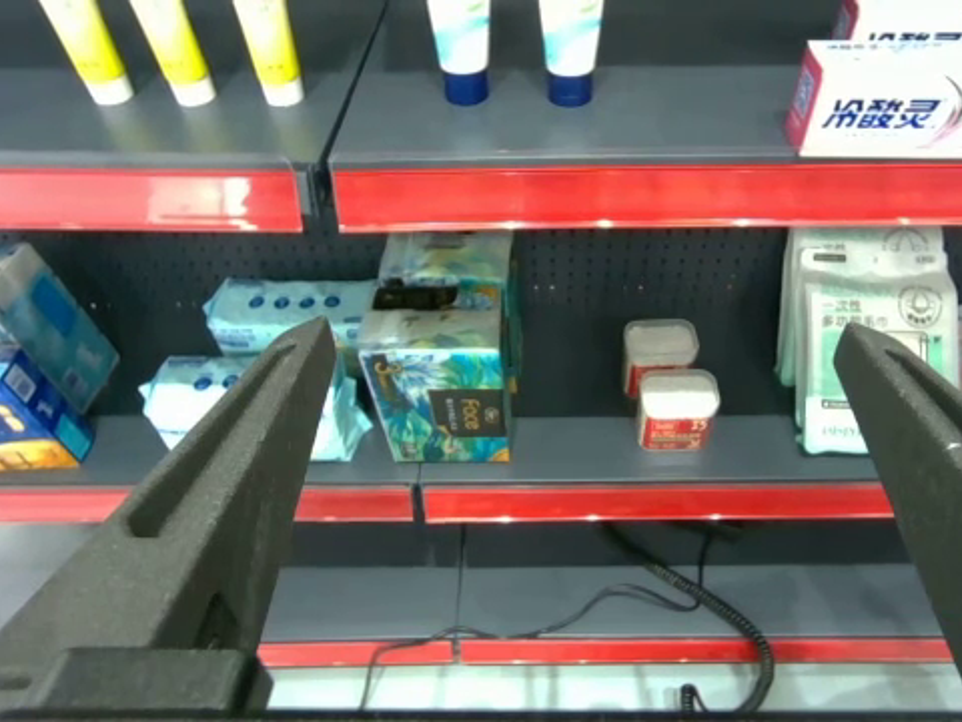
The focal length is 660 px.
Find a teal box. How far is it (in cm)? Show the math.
Position in the image: (431, 359)
Endpoints: (372, 387), (504, 384)
Size in pixels = √((504 - 372)² + (387 - 384)²) = 132 px
True size ≈ 12.7 cm
Distance from the camera = focal length × true size / size in pixels = 660 × 12.7 / 132 = 63.5 cm
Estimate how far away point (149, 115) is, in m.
0.462
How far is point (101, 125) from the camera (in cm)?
45.3
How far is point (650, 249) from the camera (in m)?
0.796
